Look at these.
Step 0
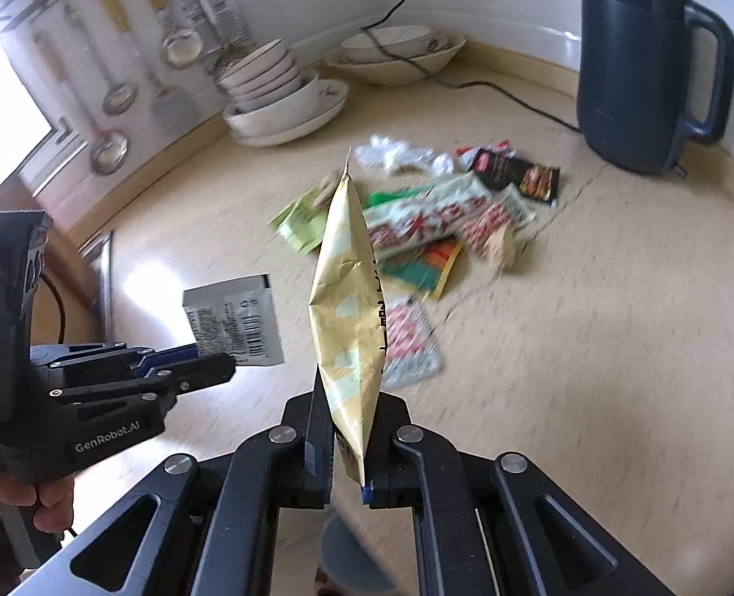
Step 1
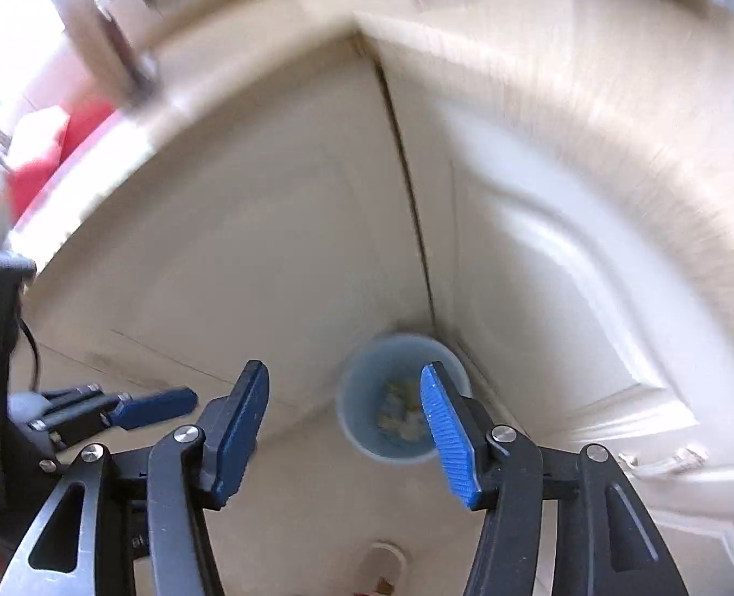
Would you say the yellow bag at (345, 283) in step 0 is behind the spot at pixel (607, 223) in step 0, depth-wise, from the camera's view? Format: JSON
{"result": false}

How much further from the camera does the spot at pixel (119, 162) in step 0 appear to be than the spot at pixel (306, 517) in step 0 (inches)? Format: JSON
{"result_in": 9.6}

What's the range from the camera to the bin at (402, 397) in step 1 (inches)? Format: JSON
{"result_in": 29.4}

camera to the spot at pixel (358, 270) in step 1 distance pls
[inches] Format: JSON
{"result_in": 17.3}

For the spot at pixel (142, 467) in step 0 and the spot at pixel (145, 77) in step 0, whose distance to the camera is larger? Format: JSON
{"result": "spot at pixel (145, 77) in step 0"}

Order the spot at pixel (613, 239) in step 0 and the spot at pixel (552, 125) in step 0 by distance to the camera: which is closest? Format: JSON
{"result": "spot at pixel (613, 239) in step 0"}

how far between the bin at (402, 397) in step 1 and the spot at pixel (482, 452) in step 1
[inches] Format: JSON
{"result_in": 27.8}

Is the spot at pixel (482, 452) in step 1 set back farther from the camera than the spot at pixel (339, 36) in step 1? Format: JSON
{"result": false}

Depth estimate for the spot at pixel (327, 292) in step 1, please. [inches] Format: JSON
{"result_in": 17.4}

